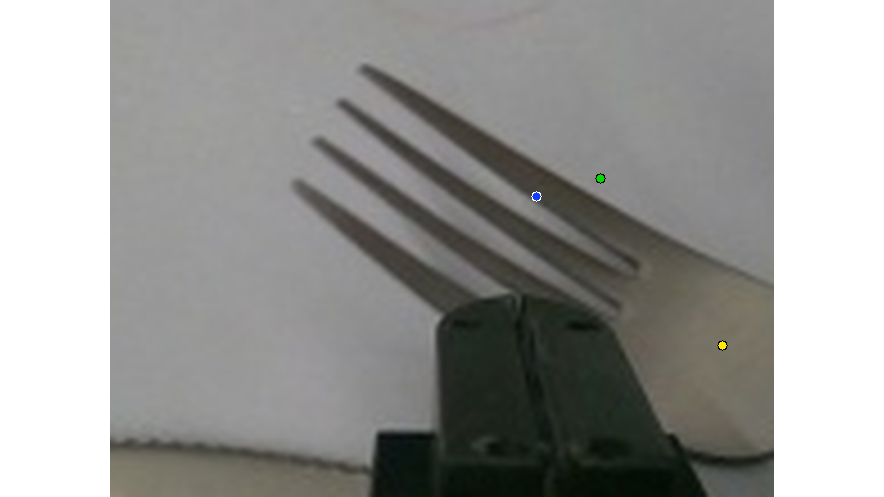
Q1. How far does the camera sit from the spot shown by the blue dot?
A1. 4.9 in.

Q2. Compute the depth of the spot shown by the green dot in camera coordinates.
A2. 4.9 in.

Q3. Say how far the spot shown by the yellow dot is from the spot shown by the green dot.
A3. 1.0 in.

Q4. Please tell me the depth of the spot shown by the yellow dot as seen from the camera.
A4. 4.4 in.

